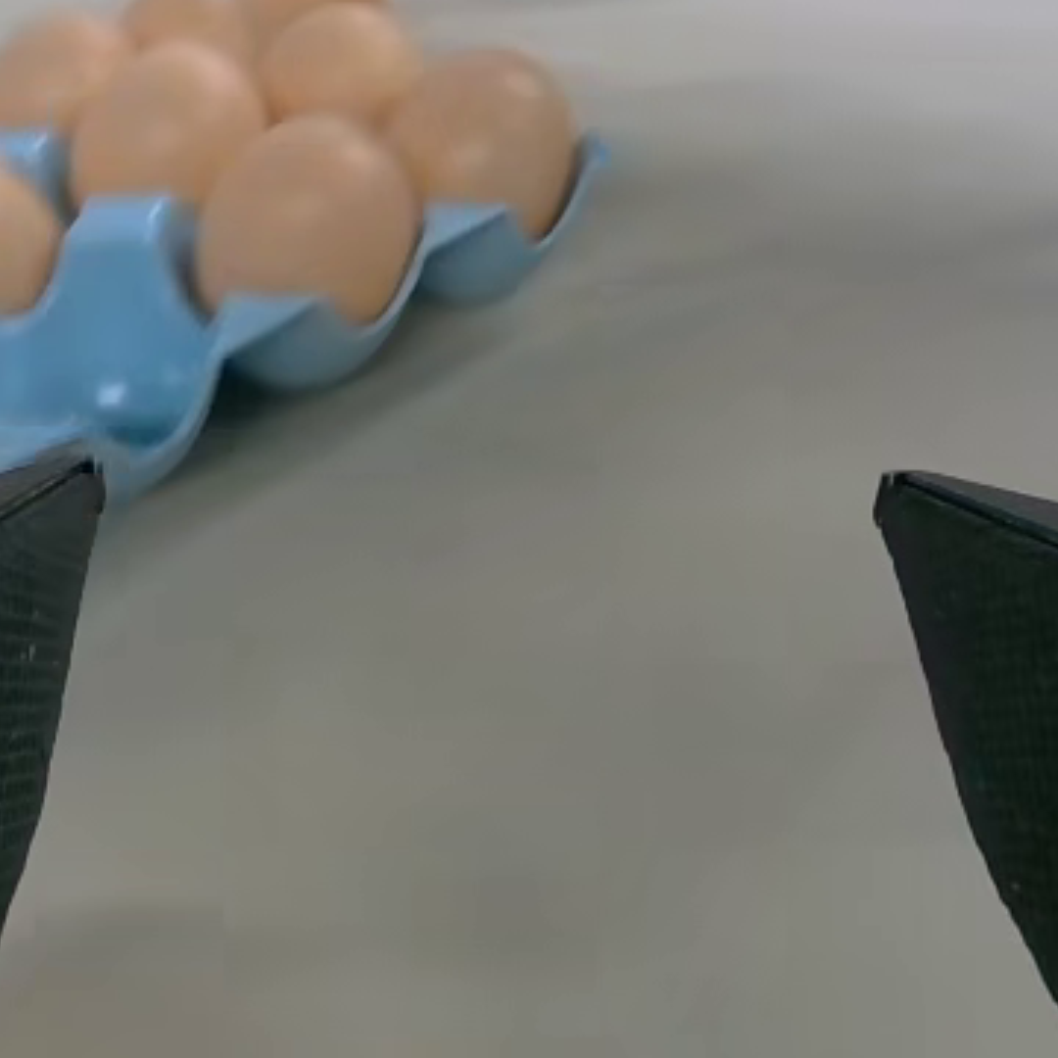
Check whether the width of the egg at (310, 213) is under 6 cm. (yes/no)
yes
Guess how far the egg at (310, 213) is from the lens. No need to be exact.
approximately 8 in
